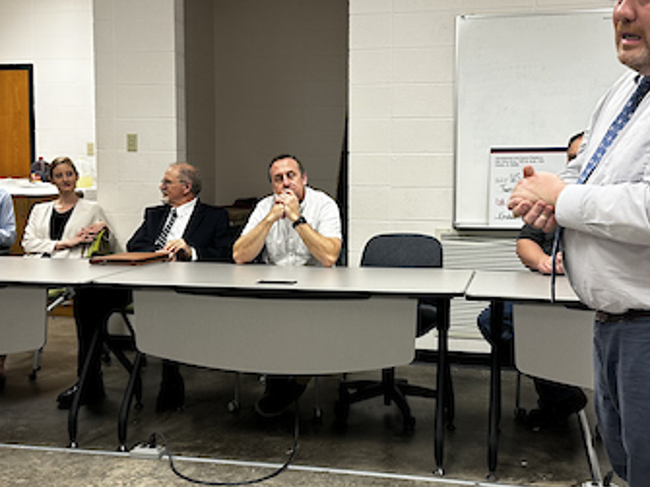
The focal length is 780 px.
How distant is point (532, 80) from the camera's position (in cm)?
463

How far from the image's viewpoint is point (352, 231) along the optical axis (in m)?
5.00

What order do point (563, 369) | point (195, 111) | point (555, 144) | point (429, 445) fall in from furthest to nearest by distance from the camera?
point (195, 111) > point (555, 144) > point (429, 445) > point (563, 369)

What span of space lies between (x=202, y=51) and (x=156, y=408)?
390 cm

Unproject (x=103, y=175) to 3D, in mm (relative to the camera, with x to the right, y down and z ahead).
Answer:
(-1524, -471, 5391)

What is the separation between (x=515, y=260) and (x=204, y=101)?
11.3 ft

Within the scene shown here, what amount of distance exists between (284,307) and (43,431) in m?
1.41

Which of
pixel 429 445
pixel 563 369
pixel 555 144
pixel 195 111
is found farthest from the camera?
pixel 195 111

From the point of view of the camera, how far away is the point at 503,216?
479 cm

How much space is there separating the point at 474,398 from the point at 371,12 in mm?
2442

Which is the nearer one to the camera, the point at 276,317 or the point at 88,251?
the point at 276,317

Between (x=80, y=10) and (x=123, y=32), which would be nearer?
(x=123, y=32)

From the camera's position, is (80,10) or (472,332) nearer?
(472,332)

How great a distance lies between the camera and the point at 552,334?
2.82 metres

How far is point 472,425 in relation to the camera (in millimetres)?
3645

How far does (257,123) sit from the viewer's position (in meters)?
7.12

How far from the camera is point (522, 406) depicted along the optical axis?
394cm

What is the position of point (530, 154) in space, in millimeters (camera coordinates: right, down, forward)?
(1248, -542, 4676)

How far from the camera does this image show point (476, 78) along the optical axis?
4.71 meters

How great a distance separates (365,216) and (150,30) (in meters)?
1.91

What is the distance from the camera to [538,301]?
2.82 m

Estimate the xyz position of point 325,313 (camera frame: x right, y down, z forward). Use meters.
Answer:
(0.00, 0.27, 2.99)

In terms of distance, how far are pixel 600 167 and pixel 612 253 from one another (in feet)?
0.62
